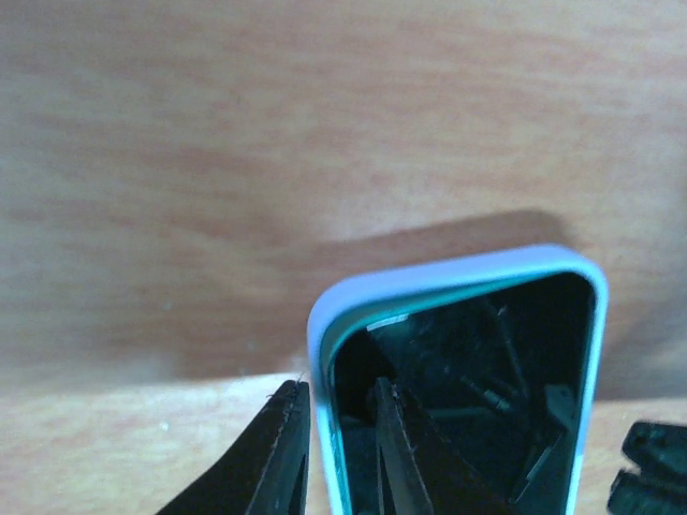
Let me know the depth of the point at <405, 255>. [inches] A rough figure will do. Somewhere near 4 inches.
depth from camera for the point at <217, 254>
[inches] A rough figure will do. I'd estimate 4 inches.
Does the point at <583, 75> appear deeper in the image than the point at <239, 460>? True or false? True
What's the distance from my viewpoint to the point at <654, 63>? [inches] A rough figure will do. Somewhere near 4 inches.
the depth at the point at <87, 358>? [inches] A rough figure will do. I'd estimate 4 inches.
Does the point at <142, 306> fall at a range of less than 6 inches from the camera? True or false? True
What is the Euclidean distance between the point at <405, 255> and the point at <654, 63>? [inches] A rough figure will do. Around 3 inches.
If I drew a straight line from the point at <87, 358> to the point at <583, 75>, how long would it be? [inches] A rough figure will do. Roughly 5 inches in a straight line.
